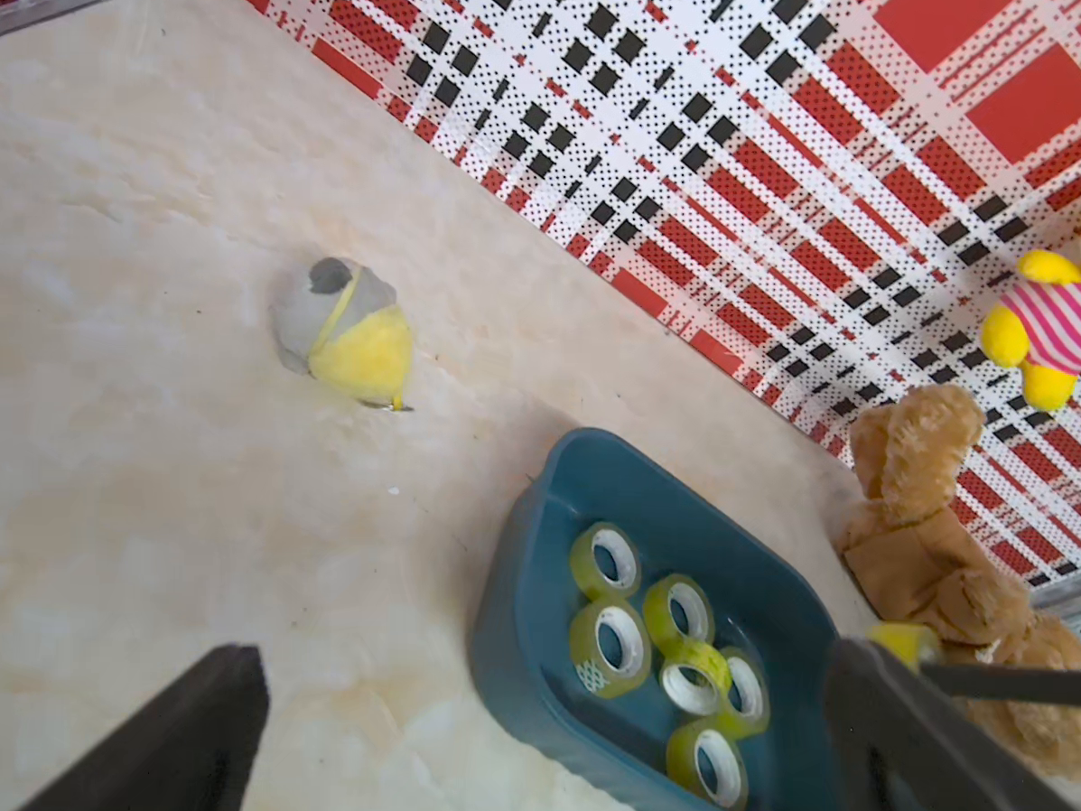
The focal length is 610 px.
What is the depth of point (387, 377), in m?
0.34
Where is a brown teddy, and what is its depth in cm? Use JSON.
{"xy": [927, 575], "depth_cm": 52.4}
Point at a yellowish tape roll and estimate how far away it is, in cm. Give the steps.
Pixel: (704, 759)
Endpoints: (671, 737), (747, 780)
Apparent size = √((747 - 671)² + (780 - 737)²) = 87 px
Actual size ≈ 5.3 cm
Depth = focal length · actual size / apparent size = 610 · 5.3 / 87 = 37.2 cm
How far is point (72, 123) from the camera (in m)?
0.36
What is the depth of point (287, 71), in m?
0.51
